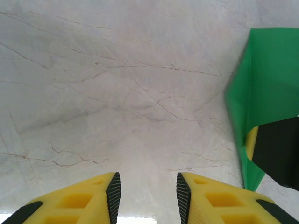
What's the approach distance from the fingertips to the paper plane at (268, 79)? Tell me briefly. Roughly 0.142 m ahead of the tips.
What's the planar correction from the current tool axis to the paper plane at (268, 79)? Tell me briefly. Just 0.144 m right and 0.013 m up.
